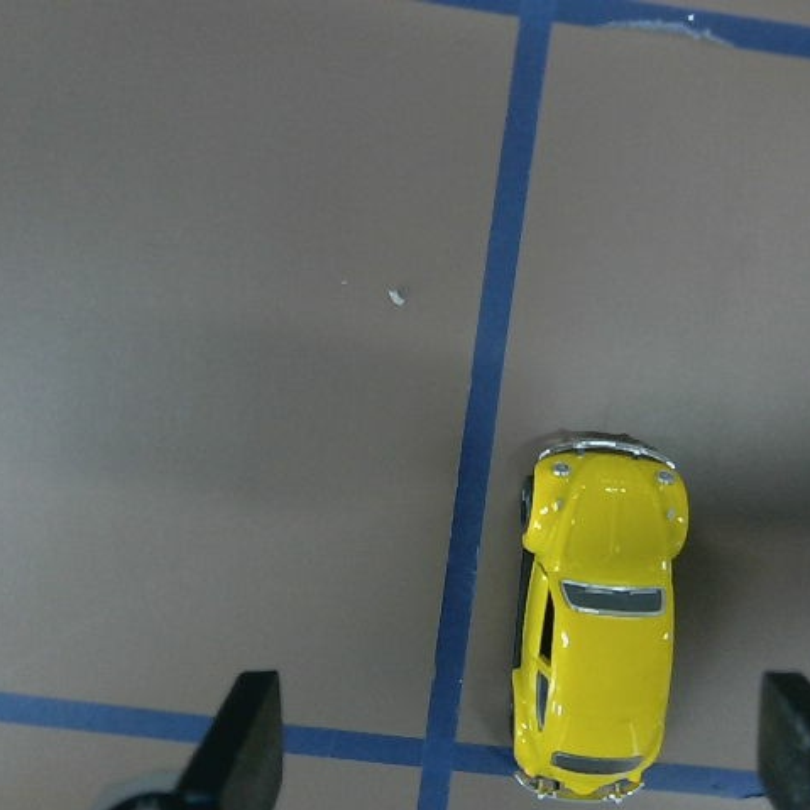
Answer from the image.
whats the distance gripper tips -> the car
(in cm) approx. 6.2 cm
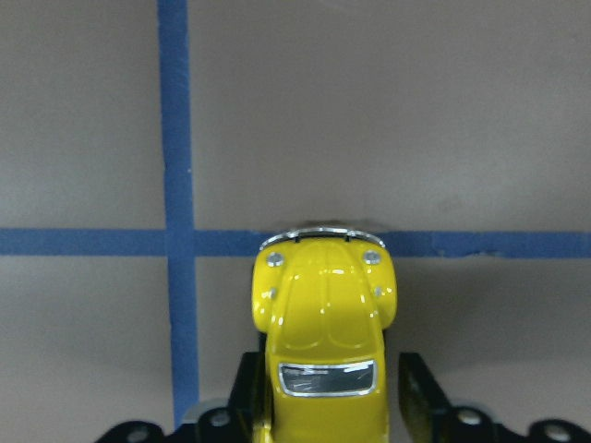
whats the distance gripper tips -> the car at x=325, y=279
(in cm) approx. 4.3 cm
